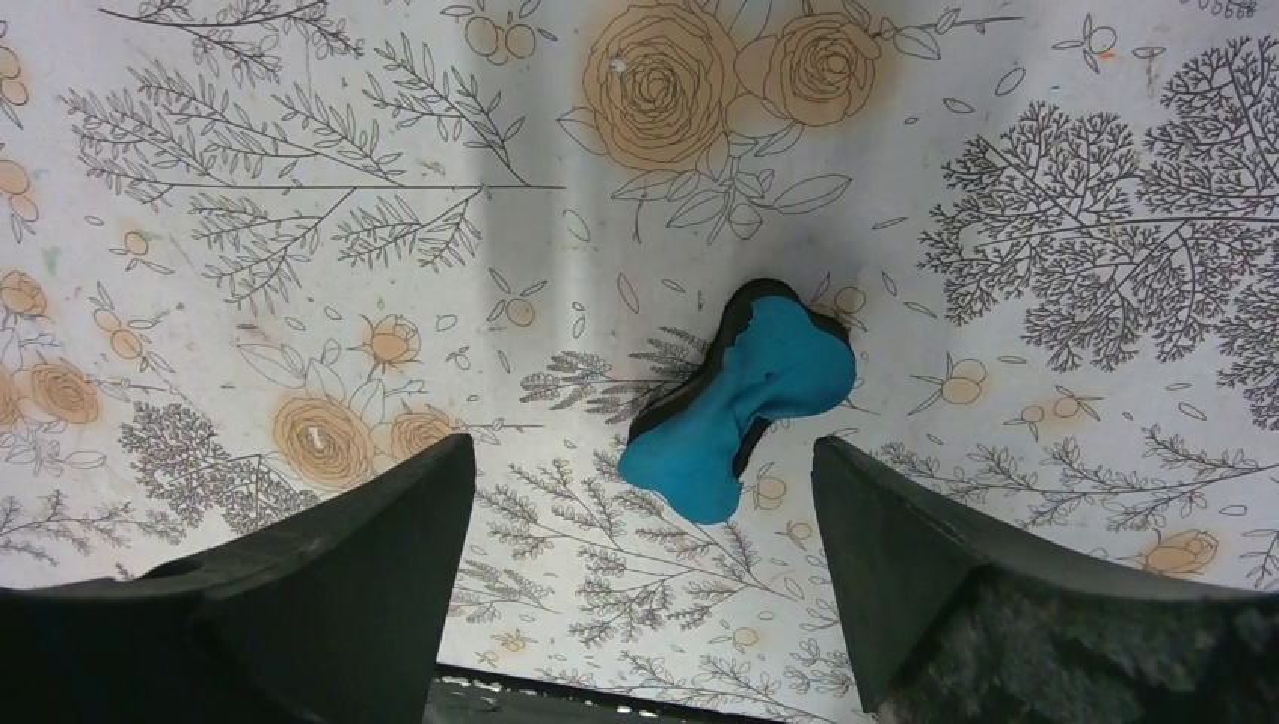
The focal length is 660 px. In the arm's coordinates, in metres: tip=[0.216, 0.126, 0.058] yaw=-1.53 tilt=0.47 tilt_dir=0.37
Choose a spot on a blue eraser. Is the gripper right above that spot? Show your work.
Blue eraser: pixel (739, 400)
Spot straight below the gripper: (674, 347)
Offset right in the picture ≈ 0.021 m
Offset up in the picture ≈ -0.005 m
Picture right, in the arm's axes = (cos(yaw), sin(yaw)) = (cos(-1.53), sin(-1.53)) = (0.041, -0.999)
Picture up, in the arm's axes = (-sin(yaw), cos(yaw)) = (0.999, 0.041)
Move = offset right * picture right + offset up * picture up = 0.021 * (0.041, -0.999) + (-0.005) * (0.999, 0.041) = (-0.004, -0.021) m
New position = tip + move = (0.216, 0.126) + (-0.004, -0.021) = (0.212, 0.105) m
Length of the move = sqrt((-0.004)^2 + (-0.021)^2) = 0.021 m
Lined up (within 0.02 m)? 0.021 >= 0.02, so no
